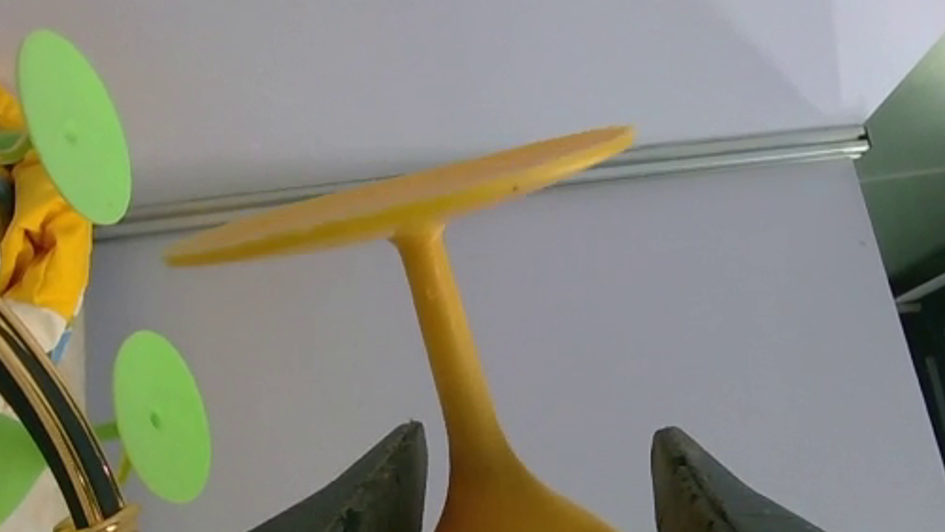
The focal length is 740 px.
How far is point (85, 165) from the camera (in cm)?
29.3
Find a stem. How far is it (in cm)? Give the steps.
Pixel: (478, 444)
Endpoints: (423, 229), (485, 472)
Size in the image = sqrt((485 - 423)^2 + (472 - 229)^2) = 251 px
Actual size: about 4.5 cm
Depth = focal length * actual size / size in the image = 740 * 4.5 / 251 = 13.3 cm
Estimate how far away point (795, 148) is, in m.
0.93
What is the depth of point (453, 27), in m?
0.64
